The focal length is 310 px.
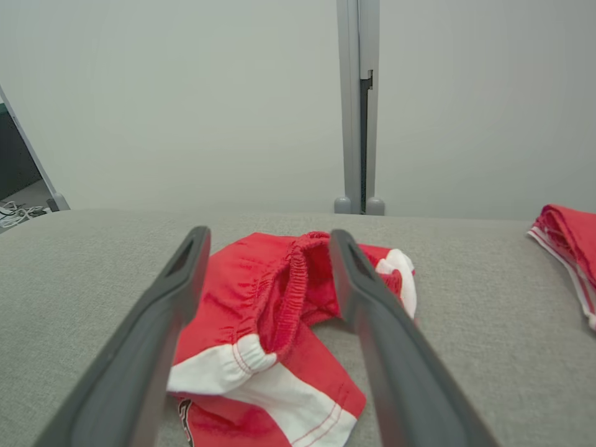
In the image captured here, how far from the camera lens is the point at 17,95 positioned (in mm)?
777

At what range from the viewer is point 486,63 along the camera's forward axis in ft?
1.623

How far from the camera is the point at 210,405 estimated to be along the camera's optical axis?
16.9 cm

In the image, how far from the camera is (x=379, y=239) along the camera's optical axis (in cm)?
35.0

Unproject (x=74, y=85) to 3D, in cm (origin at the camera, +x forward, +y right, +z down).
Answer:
(71.2, -57.5, -35.6)

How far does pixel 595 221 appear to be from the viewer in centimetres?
28.2

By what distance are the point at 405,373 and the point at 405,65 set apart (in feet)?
1.888

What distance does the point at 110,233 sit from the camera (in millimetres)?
431

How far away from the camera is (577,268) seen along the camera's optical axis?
263mm

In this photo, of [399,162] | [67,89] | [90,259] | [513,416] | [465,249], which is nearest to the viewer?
[513,416]

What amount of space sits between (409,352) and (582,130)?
2.135 ft

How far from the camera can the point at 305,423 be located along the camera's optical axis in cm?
18.0

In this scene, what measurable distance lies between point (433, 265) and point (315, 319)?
0.138m

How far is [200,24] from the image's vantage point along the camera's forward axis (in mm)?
567

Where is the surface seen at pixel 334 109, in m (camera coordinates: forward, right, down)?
(0.596, 0.071, -0.225)

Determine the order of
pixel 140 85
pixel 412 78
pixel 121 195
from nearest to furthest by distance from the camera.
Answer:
pixel 412 78 → pixel 140 85 → pixel 121 195

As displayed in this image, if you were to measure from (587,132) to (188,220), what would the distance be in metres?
0.659

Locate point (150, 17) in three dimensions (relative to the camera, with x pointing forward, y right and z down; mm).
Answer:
(580, -302, -425)

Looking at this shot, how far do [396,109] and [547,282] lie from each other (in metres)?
0.398

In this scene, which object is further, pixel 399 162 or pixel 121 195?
pixel 121 195

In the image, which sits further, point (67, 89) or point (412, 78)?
point (67, 89)

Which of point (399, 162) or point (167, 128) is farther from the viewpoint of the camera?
point (167, 128)

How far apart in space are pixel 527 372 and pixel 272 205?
610 mm
